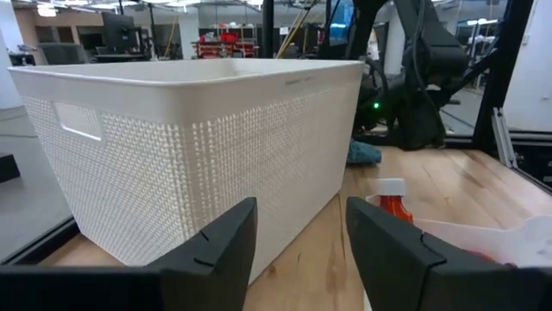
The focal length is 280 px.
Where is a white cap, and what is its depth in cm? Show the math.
Location: (388, 186)
Edges: (373, 187), (405, 187)
Size in the image = 405 − 373 = 32 px
Actual size ≈ 3.2 cm
Depth = focal length × actual size / size in the image = 280 × 3.2 / 32 = 28.0 cm
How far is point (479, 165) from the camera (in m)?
0.604
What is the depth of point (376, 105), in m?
0.497
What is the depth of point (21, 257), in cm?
32.6
